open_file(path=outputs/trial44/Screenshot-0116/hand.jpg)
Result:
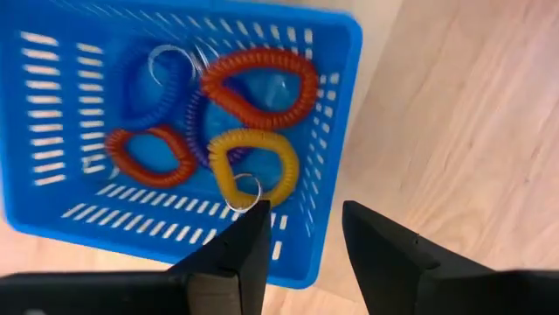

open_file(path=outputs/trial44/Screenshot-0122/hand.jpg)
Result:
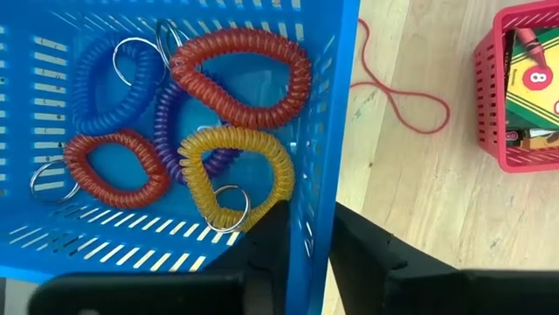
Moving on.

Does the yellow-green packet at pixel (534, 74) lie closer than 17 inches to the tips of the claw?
Yes.

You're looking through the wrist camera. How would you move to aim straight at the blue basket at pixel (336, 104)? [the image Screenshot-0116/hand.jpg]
Right 0.4 inches, up 1.5 inches.

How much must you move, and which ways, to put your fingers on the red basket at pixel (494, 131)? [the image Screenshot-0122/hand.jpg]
Right 5.8 inches, up 0.2 inches, forward 4.2 inches.

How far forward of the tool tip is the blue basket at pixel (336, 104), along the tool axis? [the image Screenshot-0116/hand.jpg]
0.3 inches.

